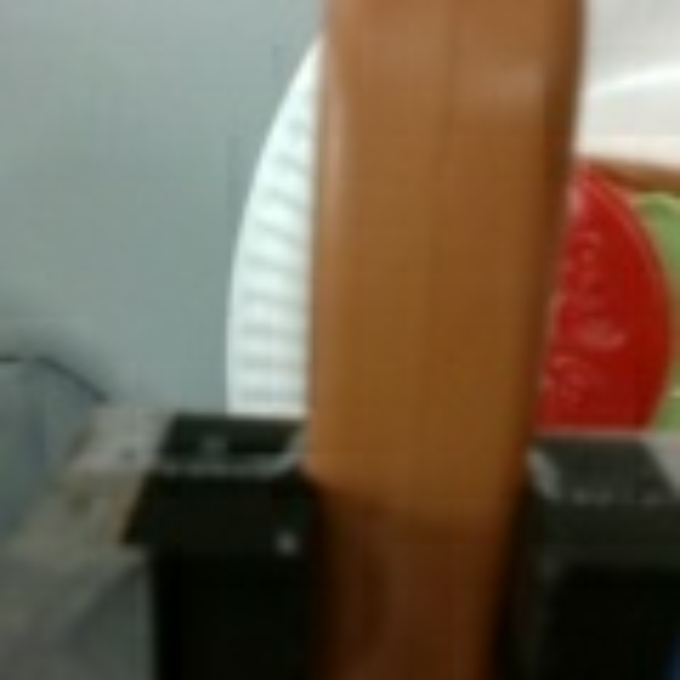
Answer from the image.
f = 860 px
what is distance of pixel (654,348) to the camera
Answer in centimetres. 14.6 cm.
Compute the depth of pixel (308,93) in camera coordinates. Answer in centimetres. 19.9 cm.
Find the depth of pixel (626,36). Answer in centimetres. 16.5 cm.
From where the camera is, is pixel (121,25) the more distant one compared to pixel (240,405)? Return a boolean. True
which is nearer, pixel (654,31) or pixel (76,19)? Pixel (654,31).
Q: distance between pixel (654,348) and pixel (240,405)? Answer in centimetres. 11.9 cm.
